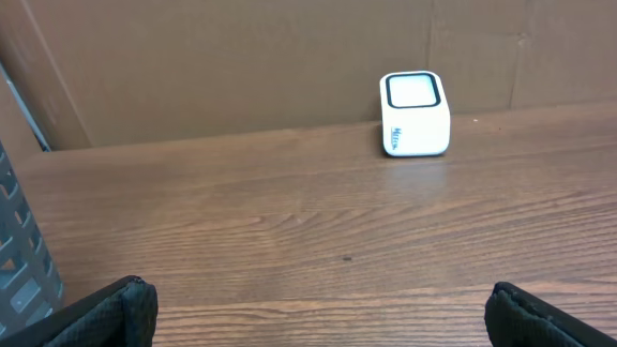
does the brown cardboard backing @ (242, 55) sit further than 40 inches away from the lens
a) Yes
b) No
b) No
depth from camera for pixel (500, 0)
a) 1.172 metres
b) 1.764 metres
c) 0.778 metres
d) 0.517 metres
d) 0.517 metres
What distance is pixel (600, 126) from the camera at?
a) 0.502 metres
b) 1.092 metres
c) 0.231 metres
a) 0.502 metres
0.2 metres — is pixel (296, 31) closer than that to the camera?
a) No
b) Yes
a) No
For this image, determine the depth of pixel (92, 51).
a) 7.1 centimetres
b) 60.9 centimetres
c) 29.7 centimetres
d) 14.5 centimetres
b) 60.9 centimetres
